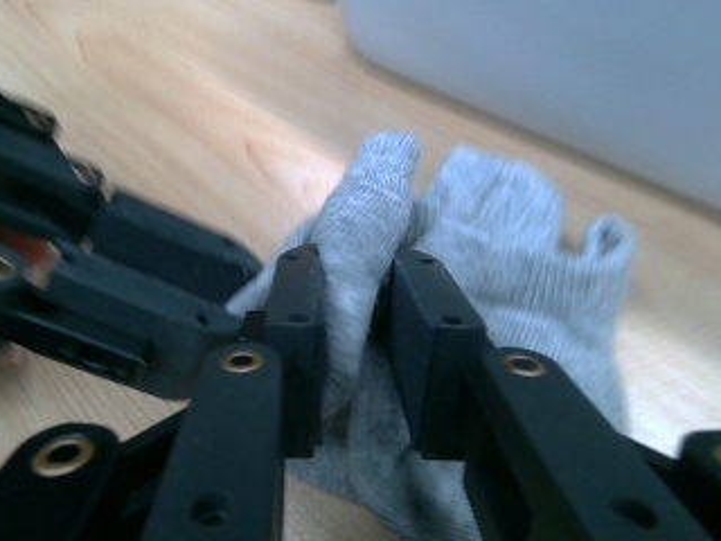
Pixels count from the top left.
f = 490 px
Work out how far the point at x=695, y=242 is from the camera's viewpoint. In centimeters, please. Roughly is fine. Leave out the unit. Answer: 15
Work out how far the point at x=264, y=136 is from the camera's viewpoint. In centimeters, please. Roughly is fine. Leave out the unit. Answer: 18
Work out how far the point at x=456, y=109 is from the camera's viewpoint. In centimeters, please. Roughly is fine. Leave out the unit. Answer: 18
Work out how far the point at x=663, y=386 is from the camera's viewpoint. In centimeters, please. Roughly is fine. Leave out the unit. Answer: 12
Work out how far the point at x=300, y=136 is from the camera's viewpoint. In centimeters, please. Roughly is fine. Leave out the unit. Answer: 18
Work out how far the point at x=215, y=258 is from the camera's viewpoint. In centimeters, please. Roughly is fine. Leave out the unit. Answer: 10
